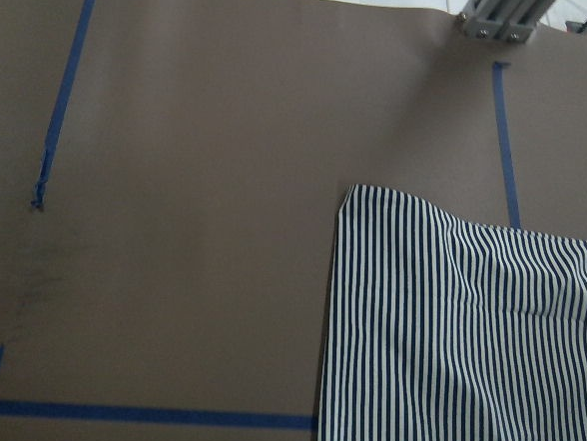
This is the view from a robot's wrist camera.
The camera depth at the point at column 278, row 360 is 34.4 cm.
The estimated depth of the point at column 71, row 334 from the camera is 33.3 cm.
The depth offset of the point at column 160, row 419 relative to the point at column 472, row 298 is -5.2 cm.
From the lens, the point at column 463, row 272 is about 38.1 cm away.
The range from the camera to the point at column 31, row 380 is 32.0 cm.
